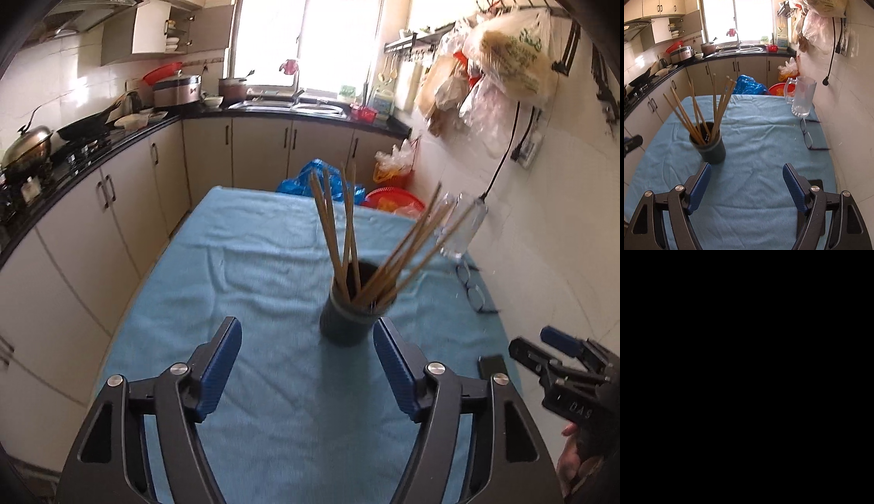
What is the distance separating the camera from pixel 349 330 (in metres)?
0.289

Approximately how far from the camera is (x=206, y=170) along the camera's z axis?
144.5cm

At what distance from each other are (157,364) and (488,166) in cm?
97.2

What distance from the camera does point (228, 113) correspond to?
1.178 metres

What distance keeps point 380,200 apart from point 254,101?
1.271 m

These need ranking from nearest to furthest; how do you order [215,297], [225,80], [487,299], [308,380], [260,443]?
1. [260,443]
2. [308,380]
3. [215,297]
4. [487,299]
5. [225,80]

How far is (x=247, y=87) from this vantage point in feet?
5.022

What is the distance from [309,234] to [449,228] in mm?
336

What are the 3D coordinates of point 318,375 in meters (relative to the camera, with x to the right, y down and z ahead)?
(0.012, 0.152, 0.284)

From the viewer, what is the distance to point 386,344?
0.315 ft

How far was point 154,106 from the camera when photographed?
107.5 centimetres

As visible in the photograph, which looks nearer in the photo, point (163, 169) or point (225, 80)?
point (163, 169)

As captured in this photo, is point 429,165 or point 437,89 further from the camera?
point 429,165

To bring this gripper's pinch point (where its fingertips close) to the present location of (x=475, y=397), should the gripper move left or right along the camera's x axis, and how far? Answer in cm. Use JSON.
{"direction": "right", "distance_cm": 6.0}

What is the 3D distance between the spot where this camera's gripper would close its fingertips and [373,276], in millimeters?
191

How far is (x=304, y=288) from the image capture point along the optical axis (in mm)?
388

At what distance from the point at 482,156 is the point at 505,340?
0.615m

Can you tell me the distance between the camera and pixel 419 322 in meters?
0.365

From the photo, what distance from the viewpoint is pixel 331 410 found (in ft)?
0.823

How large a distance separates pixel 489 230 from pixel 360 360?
0.616m

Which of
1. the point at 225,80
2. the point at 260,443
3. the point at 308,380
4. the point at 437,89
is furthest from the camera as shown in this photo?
the point at 225,80

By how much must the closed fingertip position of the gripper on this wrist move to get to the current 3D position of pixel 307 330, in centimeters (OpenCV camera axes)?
(-0.2, 6.9, 20.2)

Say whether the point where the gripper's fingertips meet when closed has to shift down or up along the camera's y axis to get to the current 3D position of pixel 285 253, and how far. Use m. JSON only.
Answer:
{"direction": "up", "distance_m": 0.044}

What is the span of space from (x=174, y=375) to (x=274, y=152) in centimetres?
147.4

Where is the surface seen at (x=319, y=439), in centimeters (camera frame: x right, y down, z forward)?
(1.3, 21.2, 22.1)

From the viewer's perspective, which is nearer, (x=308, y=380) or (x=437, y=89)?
(x=308, y=380)

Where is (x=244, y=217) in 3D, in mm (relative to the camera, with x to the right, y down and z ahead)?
(-139, -89, 503)
